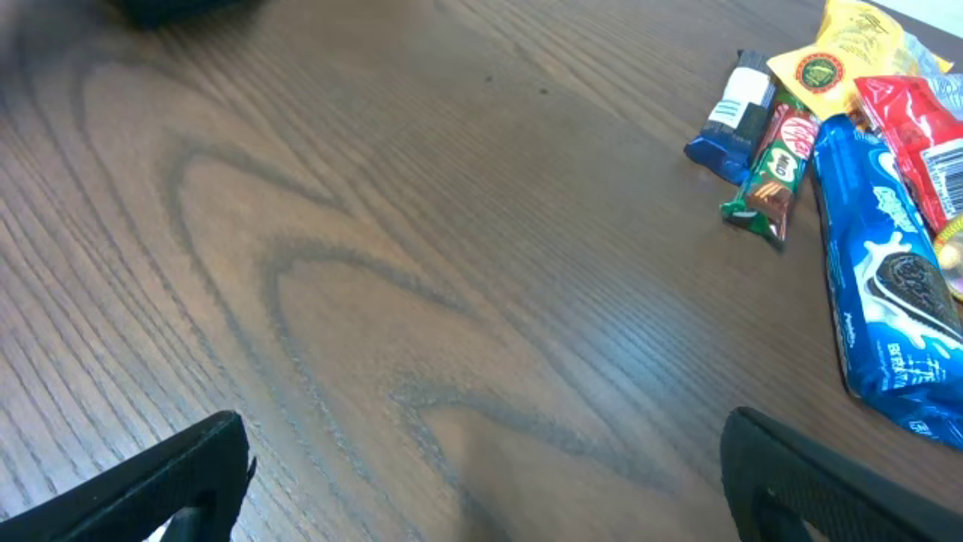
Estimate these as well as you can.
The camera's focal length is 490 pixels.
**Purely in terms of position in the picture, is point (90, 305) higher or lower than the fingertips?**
Higher.

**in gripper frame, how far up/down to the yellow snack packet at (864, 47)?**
Up: 72 mm.

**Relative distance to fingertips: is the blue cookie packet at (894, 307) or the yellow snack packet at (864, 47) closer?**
The blue cookie packet.

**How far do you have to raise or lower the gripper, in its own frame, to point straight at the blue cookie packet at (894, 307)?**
Down: 30 mm.

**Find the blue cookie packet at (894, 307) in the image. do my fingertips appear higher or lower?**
Lower.

